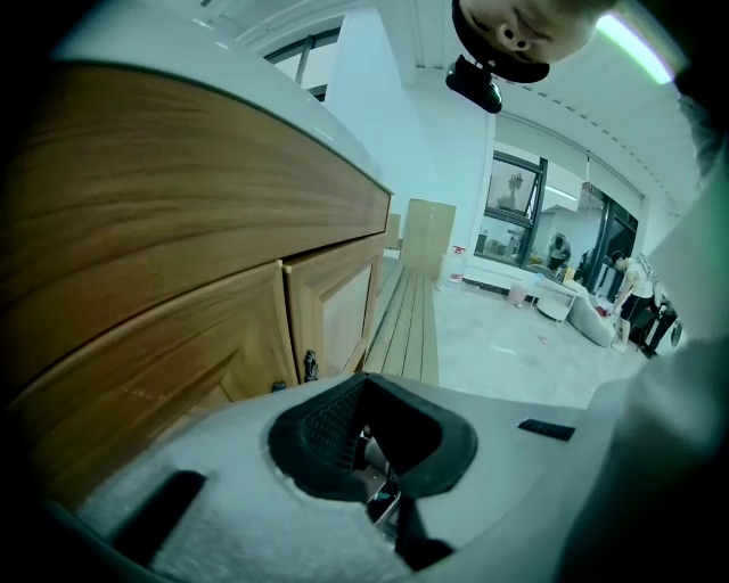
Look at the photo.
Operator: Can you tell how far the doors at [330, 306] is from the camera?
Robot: About 175mm
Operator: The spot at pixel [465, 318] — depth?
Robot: About 1405mm
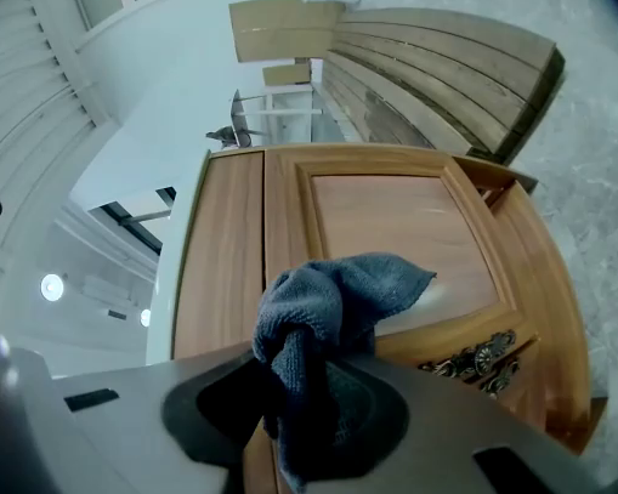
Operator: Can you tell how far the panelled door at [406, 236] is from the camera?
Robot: About 172mm
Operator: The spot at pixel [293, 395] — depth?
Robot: About 75mm
